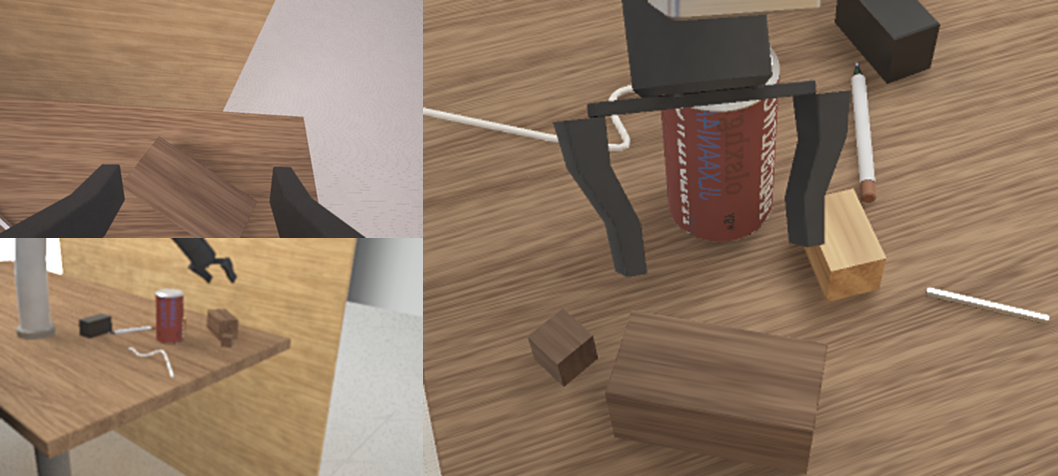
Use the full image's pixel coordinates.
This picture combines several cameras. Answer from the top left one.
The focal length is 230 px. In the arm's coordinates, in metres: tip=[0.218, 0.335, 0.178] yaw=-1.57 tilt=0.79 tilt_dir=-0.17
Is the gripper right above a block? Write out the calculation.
Block: pixel (189, 193)
Going straight down, the gripper lands at: (187, 198)
Error right in the image: about 0.002 m
Error up in the image: about 0.003 m
Image right, in the arm's axes = (cos(yaw), sin(yaw)) = (cos(-1.57), sin(-1.57)) = (0.001, -1.000)
Image up, in the arm's axes = (-sin(yaw), cos(yaw)) = (1.000, 0.001)
Move = error right * image right + error up * image up = 0.002 * (0.001, -1.000) + 0.003 * (1.000, 0.001) = (0.003, -0.002) m
Target = tip + move = (0.218, 0.335) + (0.003, -0.002) = (0.221, 0.333) m
Length of the move = sqrt(0.003^2 + (-0.002)^2) = 0.004 m
Lined up (within 0.02 m)? 0.004 < 0.02, so yes
